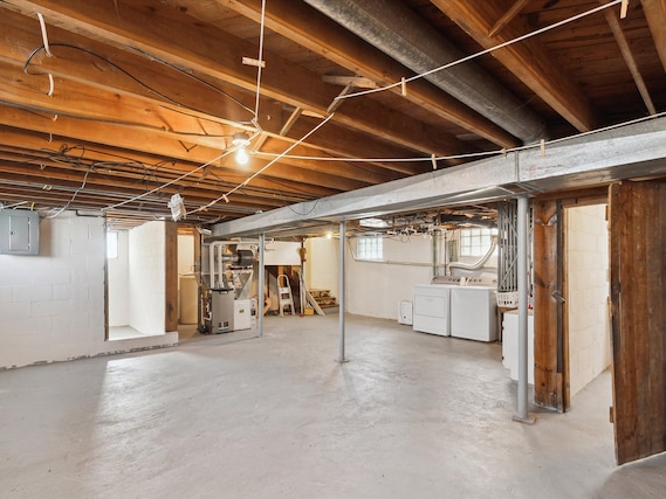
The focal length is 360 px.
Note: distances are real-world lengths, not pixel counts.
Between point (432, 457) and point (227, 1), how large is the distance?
2.51 metres

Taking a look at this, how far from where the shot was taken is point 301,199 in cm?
423

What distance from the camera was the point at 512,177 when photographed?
2.41m

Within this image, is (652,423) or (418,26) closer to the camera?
(418,26)

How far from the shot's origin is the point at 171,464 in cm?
212

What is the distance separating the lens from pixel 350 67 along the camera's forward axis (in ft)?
4.59

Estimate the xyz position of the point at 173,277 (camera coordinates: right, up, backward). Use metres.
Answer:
(-2.42, -0.43, -5.41)

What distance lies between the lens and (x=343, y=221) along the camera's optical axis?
14.1 ft

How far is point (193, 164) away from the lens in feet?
9.75

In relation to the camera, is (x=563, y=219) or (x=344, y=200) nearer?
(x=563, y=219)

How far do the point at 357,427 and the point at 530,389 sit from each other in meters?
1.92

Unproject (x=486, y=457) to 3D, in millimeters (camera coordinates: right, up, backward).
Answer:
(939, -1282, -2285)

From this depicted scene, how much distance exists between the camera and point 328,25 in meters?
1.26

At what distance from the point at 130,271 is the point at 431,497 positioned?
6.36m

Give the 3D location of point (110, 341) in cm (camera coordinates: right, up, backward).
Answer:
(-299, -124, -476)

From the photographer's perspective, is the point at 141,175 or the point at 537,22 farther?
the point at 141,175

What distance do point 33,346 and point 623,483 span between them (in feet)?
18.5

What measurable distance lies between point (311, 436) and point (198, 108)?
2.17m

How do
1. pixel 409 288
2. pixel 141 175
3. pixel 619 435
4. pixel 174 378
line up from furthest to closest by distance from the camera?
pixel 409 288 > pixel 174 378 > pixel 141 175 > pixel 619 435

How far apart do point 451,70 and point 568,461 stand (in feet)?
7.76

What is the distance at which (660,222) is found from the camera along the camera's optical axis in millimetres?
2400

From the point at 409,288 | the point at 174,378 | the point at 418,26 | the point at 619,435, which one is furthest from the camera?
the point at 409,288

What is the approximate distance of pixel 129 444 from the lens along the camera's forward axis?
2.34 metres
